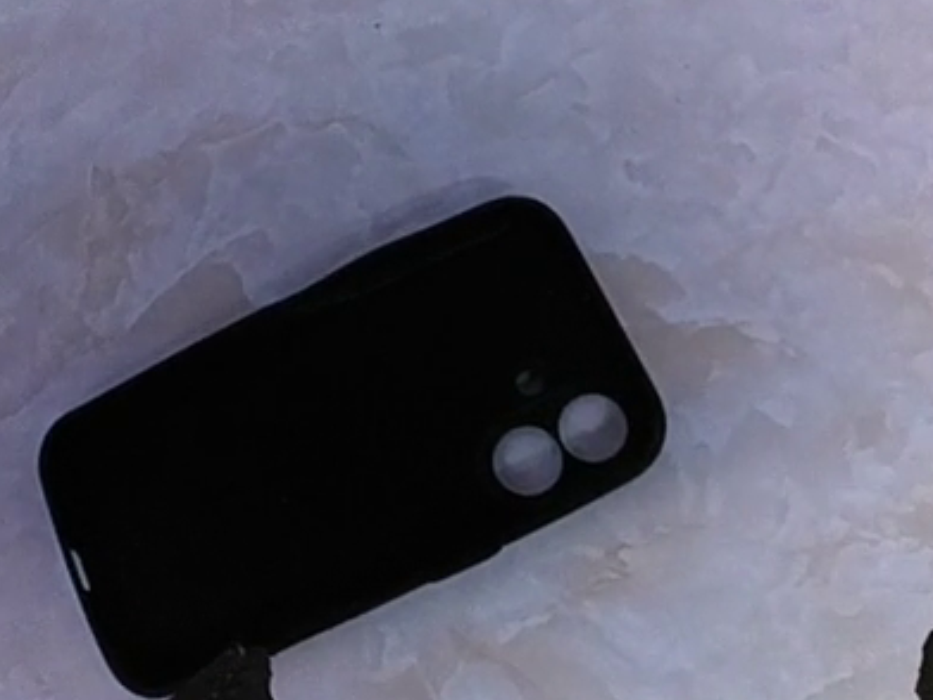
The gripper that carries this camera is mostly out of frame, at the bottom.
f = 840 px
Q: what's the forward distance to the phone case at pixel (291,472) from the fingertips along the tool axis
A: Roughly 8.6 centimeters.
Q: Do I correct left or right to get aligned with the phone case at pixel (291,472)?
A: Left.
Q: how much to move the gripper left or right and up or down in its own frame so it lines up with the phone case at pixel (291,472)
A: 7.1 centimeters to the left / 3.7 centimeters down.
